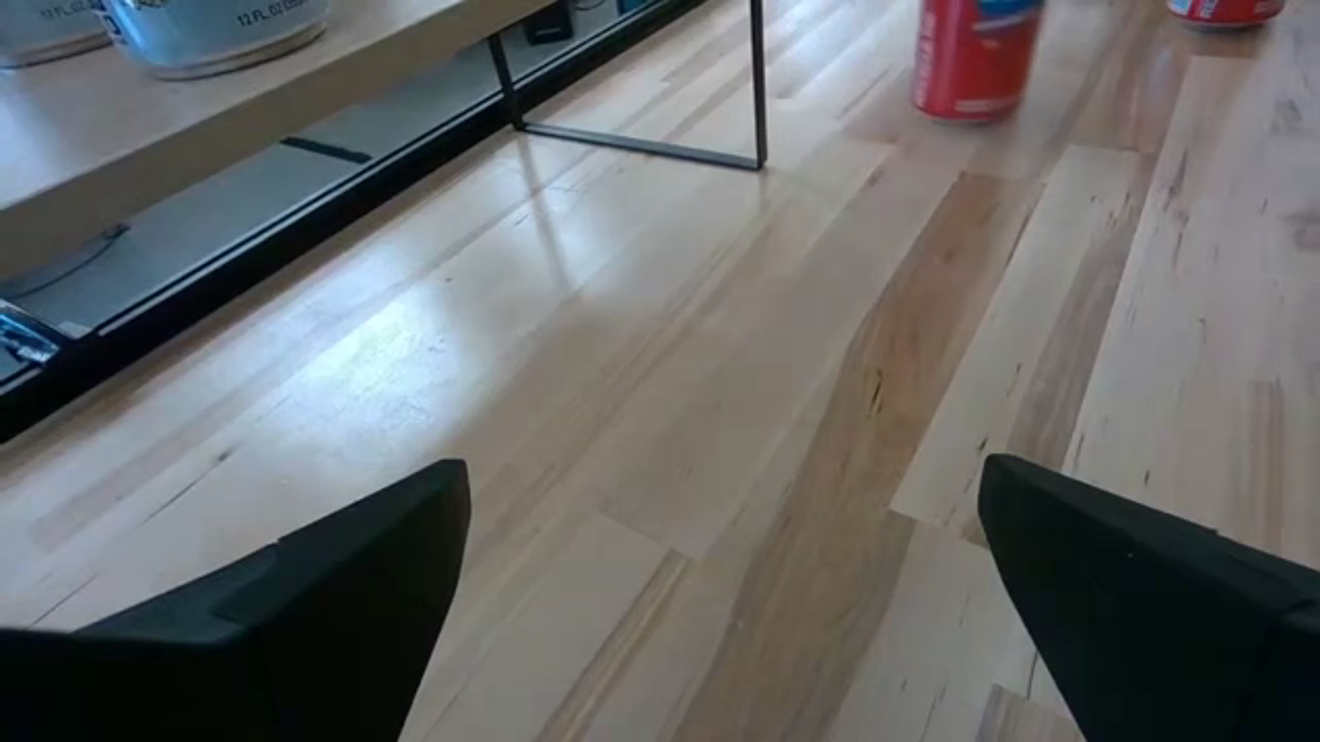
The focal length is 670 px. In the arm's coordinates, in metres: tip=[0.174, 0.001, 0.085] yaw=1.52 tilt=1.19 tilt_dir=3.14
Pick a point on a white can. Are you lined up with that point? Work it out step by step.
White can: pixel (38, 44)
Spot straight below the gripper: (747, 731)
Gap right in the picture ≈ -0.204 m
Gap up in the picture ≈ 0.156 m
Picture right, in the arm's axes = (cos(yaw), sin(yaw)) = (cos(1.52), sin(1.52)) = (0.051, 0.999)
Picture up, in the arm's axes = (-sin(yaw), cos(yaw)) = (-0.999, 0.051)
Move = gap right × picture right + gap up × picture up = -0.204 × (0.051, 0.999) + 0.156 × (-0.999, 0.051) = (-0.166, -0.196) m
Target = tip + move = (0.174, 0.001) + (-0.166, -0.196) = (0.008, -0.195) m
Distance to move = √((-0.166)² + (-0.196)²) = 0.257 m
Lined up (within 0.02 m)? 0.257 ≥ 0.02, so no
